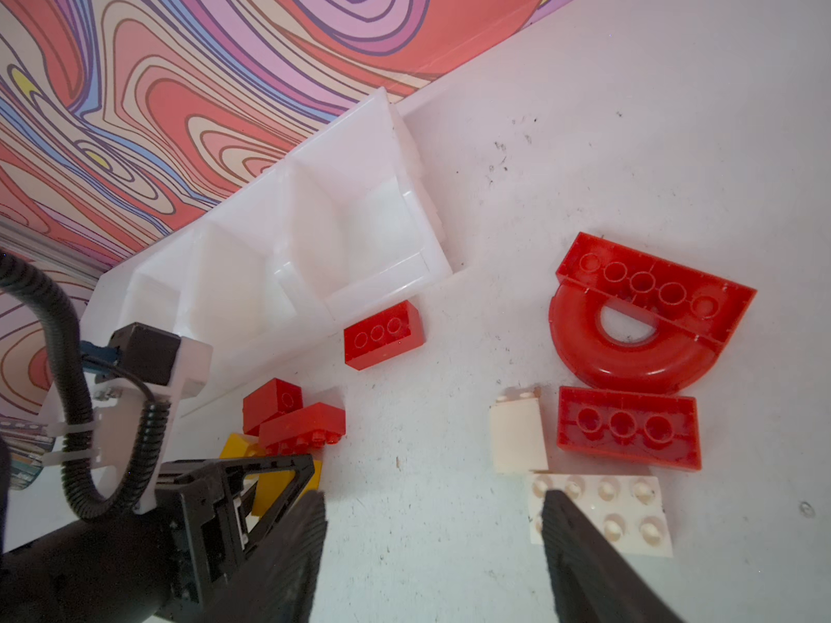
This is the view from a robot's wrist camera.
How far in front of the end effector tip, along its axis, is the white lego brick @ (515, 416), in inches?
4.0 inches
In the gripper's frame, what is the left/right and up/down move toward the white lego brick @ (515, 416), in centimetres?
5.6 centimetres right / 6.5 centimetres down
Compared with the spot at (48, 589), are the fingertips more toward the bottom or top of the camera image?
top
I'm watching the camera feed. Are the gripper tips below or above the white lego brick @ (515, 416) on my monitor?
below
